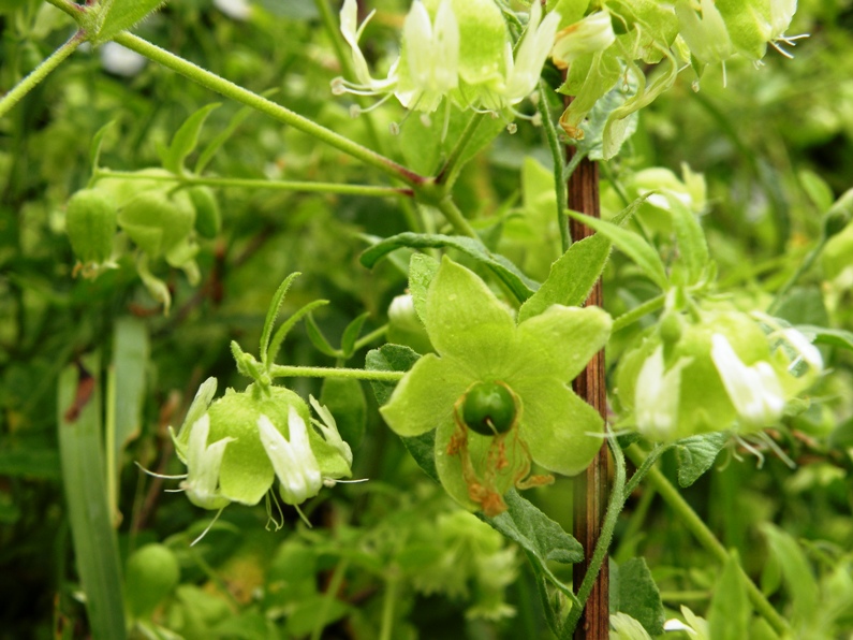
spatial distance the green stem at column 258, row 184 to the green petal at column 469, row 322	2 inches
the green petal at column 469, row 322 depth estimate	6 inches
